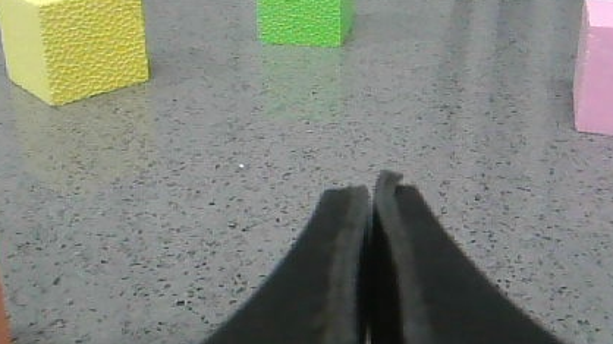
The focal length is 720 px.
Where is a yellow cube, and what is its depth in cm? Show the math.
Position in the image: (69, 35)
Opposite edges: (3, 49), (143, 26)
Span in the image = sqrt((143 - 3)^2 + (49 - 26)^2) = 142 px
Physical span ≈ 8.3 cm
Depth = focal length * physical span / span in the image = 720 * 8.3 / 142 = 42.1 cm
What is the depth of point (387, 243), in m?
0.100
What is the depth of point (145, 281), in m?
0.260
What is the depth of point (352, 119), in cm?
39.5
